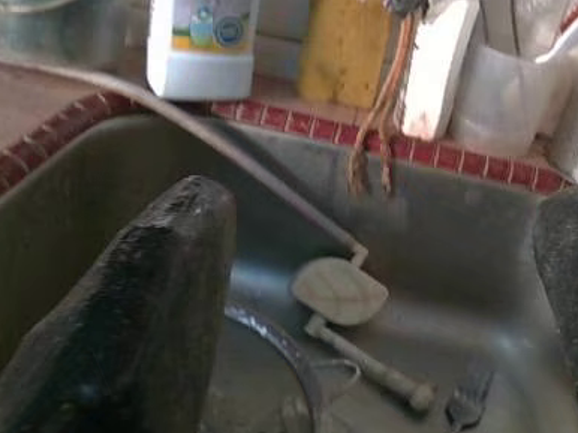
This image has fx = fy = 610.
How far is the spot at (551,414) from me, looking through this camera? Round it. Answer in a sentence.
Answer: Along the camera's viewing axis, the spot at (551,414) is 44 cm out.
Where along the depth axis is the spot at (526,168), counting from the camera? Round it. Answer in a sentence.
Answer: Seen from the camera, the spot at (526,168) lies at a depth of 45 cm.
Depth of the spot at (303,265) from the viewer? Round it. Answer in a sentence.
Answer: Along the camera's viewing axis, the spot at (303,265) is 49 cm out.
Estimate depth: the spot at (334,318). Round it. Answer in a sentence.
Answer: Measured from the camera, the spot at (334,318) is 48 cm away.
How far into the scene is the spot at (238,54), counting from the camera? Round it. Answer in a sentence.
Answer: The spot at (238,54) has a depth from the camera of 44 cm.
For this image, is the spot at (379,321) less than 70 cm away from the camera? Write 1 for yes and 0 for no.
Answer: 1
